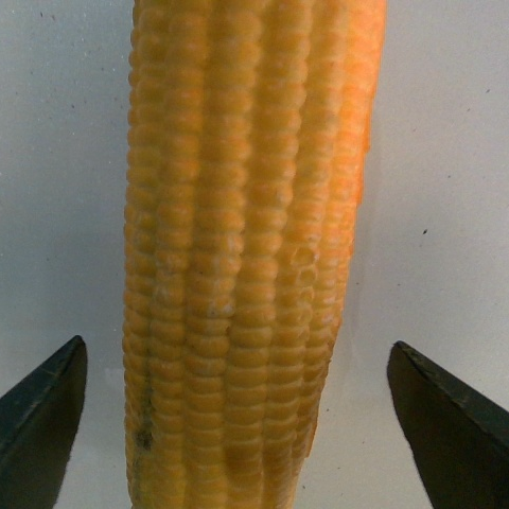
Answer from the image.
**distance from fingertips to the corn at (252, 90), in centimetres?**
Close to 5.9cm.

